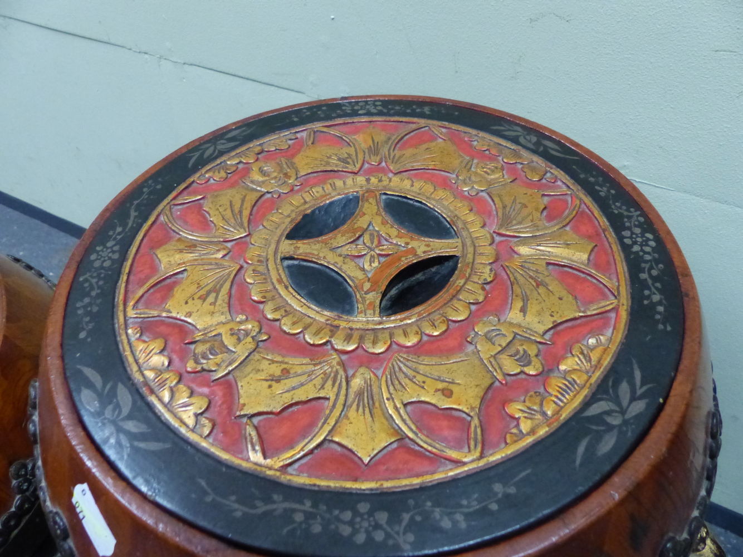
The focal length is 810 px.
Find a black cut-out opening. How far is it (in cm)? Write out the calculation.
Location: (320, 286)
Edge pixels: (280, 260), (357, 311)
Size in pixels = sqrt((357 - 280)**2 + (311 - 260)**2) = 92 px
True size ~ 4.6 cm
Distance from the camera = focal length * true size / size in pixels = 810 * 4.6 / 92 = 40.5 cm
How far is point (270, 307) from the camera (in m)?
0.395
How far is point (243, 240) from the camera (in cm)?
42.9
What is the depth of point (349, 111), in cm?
50.2
